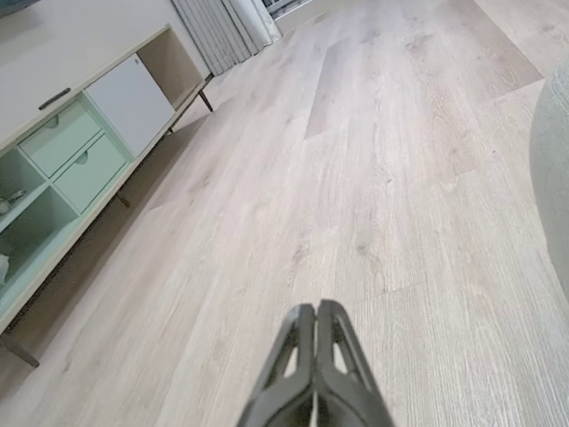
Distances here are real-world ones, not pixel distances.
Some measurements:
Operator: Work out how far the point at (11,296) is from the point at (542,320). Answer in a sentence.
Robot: A string stretched from the point at (11,296) to the point at (542,320) would measure 134 centimeters.
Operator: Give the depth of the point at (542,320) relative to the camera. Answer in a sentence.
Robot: The image puts the point at (542,320) at a depth of 61 centimeters.
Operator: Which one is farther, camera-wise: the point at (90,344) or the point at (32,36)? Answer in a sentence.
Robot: For the point at (90,344) versus the point at (32,36), the deeper object is the point at (32,36).
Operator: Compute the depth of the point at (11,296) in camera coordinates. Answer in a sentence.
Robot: The depth at the point at (11,296) is 133 centimeters.
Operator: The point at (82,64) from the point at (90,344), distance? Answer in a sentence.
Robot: distance from the point at (82,64) to the point at (90,344) is roughly 174 centimeters
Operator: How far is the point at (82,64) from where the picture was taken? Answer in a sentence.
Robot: The depth at the point at (82,64) is 250 centimeters.
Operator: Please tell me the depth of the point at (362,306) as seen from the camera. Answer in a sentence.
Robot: Looking through the camera, the point at (362,306) is about 83 centimeters away.
